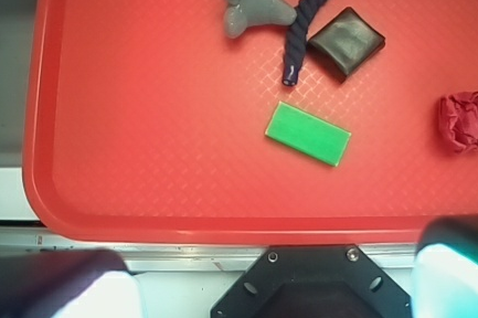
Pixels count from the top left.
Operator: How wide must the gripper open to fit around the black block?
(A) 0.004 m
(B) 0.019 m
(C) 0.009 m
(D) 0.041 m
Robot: D
